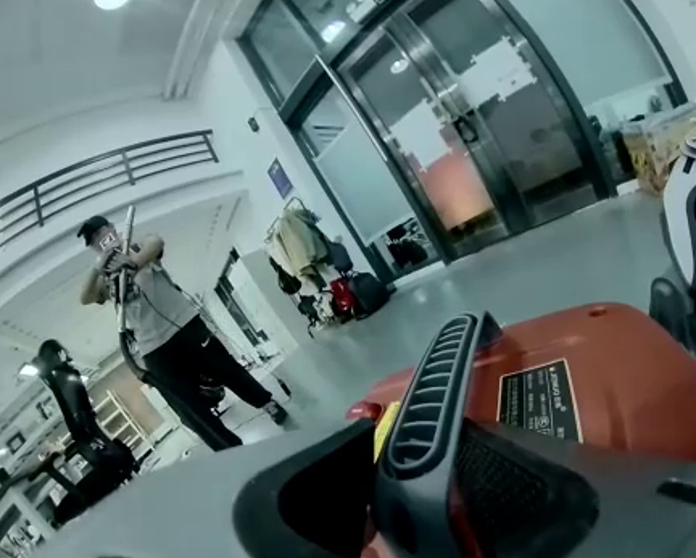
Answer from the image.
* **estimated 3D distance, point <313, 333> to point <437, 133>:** 3.02 meters
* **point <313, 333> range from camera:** 3.64 meters
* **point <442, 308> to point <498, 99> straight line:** 1.82 meters
